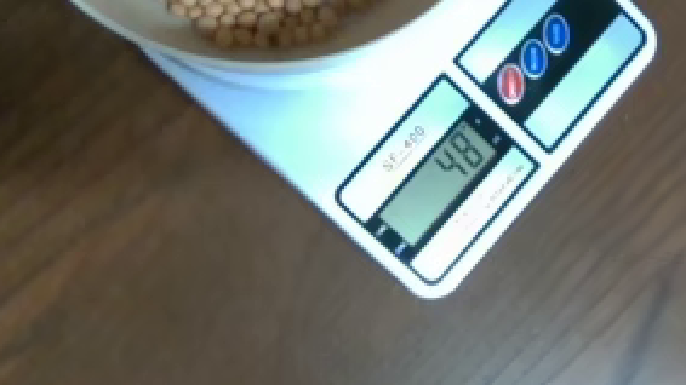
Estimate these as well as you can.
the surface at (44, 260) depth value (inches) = 12.8
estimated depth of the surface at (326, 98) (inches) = 12.3
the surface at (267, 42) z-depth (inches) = 11.5
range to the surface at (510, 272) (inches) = 12.9
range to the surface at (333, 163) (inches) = 12.2
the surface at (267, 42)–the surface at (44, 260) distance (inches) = 5.1
